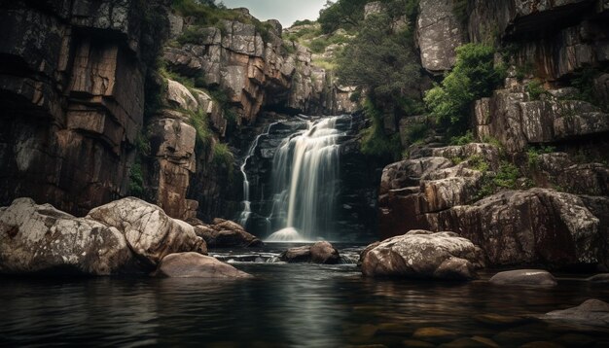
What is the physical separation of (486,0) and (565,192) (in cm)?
1685

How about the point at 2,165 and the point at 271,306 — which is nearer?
the point at 271,306

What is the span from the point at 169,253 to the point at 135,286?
342 centimetres

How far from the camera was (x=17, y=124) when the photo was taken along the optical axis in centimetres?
1825

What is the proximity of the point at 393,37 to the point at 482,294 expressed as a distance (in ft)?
95.7

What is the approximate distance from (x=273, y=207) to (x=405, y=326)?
3110 centimetres

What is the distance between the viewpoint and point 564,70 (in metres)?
20.2

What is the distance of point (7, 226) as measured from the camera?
37.8ft

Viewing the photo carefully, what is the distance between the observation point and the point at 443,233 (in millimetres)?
13414

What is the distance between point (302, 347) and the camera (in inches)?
183

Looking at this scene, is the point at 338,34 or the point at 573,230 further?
the point at 338,34

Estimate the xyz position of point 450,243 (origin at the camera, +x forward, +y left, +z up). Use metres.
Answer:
(12.12, -4.52, -2.15)

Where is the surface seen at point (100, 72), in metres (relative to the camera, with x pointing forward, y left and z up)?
(21.19, 11.01, 5.49)

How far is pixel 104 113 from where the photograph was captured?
2162 cm

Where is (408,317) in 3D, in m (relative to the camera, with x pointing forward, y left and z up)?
(6.22, -1.64, -2.28)

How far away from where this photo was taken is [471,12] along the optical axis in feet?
91.1

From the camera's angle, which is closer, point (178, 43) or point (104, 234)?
point (104, 234)

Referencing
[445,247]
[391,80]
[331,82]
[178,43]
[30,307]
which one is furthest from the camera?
[331,82]

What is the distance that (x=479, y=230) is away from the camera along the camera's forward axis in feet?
48.0

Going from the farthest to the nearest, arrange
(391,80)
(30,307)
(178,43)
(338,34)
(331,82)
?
(338,34) > (331,82) > (178,43) > (391,80) > (30,307)

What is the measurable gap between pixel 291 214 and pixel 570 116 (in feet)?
74.9

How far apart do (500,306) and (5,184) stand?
19.6m

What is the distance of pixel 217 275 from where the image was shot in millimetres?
11820
